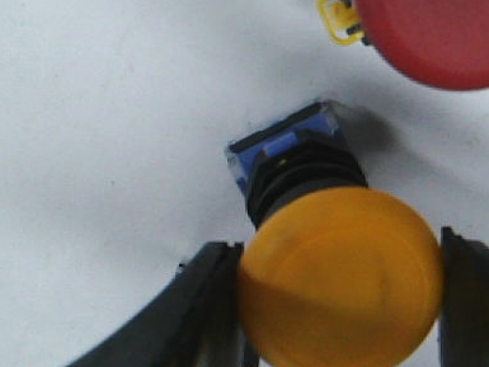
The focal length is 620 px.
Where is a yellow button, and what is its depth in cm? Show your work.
Pixel: (342, 269)
Opposite edges: (239, 285), (441, 285)
Apparent span = 441 - 239 = 202 px
Real span: about 3.7 cm
Depth = focal length * real span / apparent span = 620 * 3.7 / 202 = 11.4 cm
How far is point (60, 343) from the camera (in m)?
0.20
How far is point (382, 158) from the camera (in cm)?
18.6
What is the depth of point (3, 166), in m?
0.18
